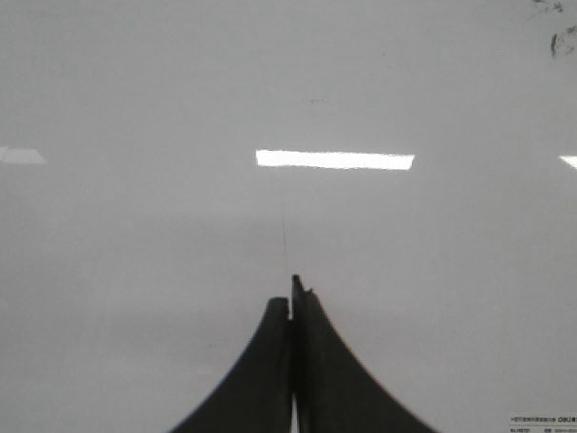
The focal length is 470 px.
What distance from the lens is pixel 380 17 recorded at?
304mm

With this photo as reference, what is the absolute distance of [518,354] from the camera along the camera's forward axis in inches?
10.95

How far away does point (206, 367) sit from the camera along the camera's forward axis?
0.284 metres

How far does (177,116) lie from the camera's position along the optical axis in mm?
307

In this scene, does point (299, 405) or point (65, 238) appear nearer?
point (299, 405)

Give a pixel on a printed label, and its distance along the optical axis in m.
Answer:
[547, 428], 0.271 m

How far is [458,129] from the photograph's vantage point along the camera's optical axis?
0.296 meters

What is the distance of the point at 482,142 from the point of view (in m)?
0.295

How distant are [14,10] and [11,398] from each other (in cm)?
25.0

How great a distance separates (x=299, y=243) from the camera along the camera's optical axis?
11.34 inches

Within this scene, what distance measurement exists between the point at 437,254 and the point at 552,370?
3.59 inches

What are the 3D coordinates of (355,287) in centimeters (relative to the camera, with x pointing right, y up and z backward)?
(4.0, -4.2, -28.3)

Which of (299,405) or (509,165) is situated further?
(509,165)

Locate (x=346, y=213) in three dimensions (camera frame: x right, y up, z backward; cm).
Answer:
(3.6, 0.2, -29.0)

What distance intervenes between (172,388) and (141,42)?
22.2 centimetres

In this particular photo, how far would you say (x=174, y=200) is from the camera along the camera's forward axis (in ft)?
0.991

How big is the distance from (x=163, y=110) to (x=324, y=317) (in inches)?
9.60
